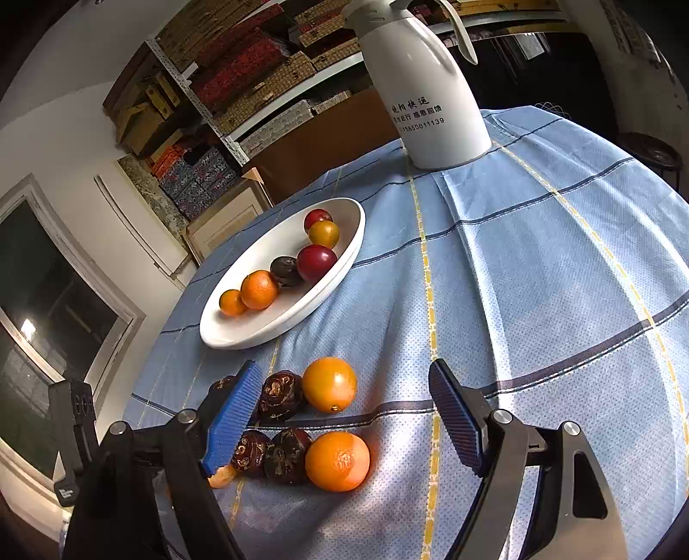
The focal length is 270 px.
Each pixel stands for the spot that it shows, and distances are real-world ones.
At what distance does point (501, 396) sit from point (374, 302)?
134 millimetres

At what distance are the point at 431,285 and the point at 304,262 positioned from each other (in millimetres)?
123

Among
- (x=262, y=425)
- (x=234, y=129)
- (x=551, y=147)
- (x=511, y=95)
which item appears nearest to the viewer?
(x=262, y=425)

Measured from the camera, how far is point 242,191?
3.873 ft

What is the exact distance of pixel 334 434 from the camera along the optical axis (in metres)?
0.135

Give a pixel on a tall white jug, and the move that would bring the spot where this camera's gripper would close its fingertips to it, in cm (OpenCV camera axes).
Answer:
(424, 86), offset (10.2, -30.7, 12.9)

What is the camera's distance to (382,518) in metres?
0.106

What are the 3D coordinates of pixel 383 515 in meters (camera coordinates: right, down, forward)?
(0.021, 0.122, 0.107)

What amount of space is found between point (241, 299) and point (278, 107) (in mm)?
1071

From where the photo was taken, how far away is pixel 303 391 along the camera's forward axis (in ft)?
0.552

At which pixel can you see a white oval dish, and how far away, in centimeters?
(276, 330), 22.8 centimeters

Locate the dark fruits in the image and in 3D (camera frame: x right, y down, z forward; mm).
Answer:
(280, 395), at (-49, 76, 184)

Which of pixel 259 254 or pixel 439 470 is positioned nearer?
pixel 439 470

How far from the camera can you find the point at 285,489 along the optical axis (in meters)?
0.145

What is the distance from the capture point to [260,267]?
406mm

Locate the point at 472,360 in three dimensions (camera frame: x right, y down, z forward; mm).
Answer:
(78, 41, 148)

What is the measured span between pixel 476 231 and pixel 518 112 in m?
0.367

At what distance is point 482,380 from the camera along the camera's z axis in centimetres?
13.6

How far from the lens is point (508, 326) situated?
0.147m

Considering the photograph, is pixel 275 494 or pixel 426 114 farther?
pixel 426 114
